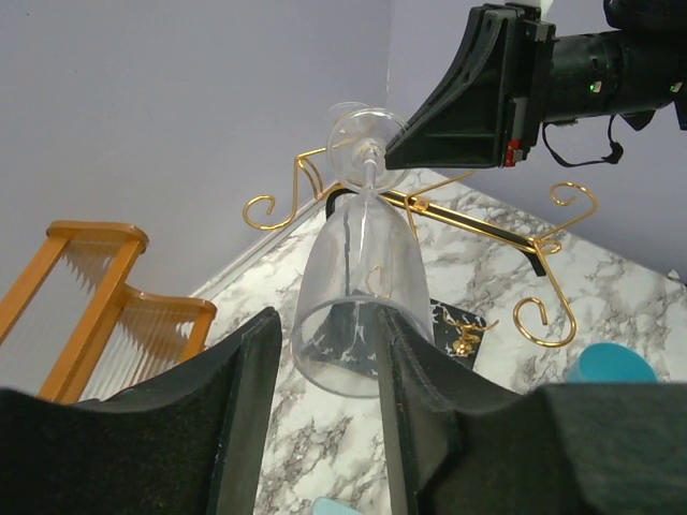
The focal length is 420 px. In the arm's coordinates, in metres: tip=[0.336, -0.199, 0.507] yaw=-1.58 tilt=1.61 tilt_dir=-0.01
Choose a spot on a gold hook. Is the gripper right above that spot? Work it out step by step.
Gold hook: at (421, 204)
Going straight down, the gripper lands at: (332, 373)
Offset right in the picture ≈ 0.090 m
Offset up in the picture ≈ 0.288 m
Picture right, in the arm's axes = (cos(yaw), sin(yaw)) = (cos(-1.58), sin(-1.58)) = (-0.009, -1.000)
Picture up, in the arm's axes = (-sin(yaw), cos(yaw)) = (1.000, -0.009)
Move = offset right × picture right + offset up × picture up = 0.090 × (-0.009, -1.000) + 0.288 × (1.000, -0.009) = (0.287, -0.093) m
Target = tip + move = (0.336, -0.199) + (0.287, -0.093) = (0.623, -0.292) m
Length of the move = √(0.287² + (-0.093)²) = 0.302 m
Lined up (within 0.02 m)? 0.302 ≥ 0.02, so no
